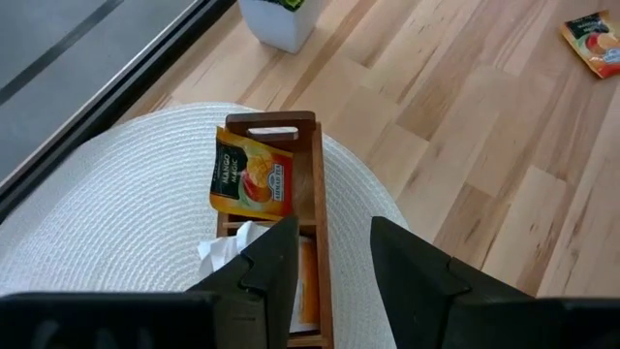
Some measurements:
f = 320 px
left or right from the gripper to the mango-printed sachet @ (251, 179): left
remaining stroke from fingertips to the mango-printed sachet @ (251, 179): 13.4 cm
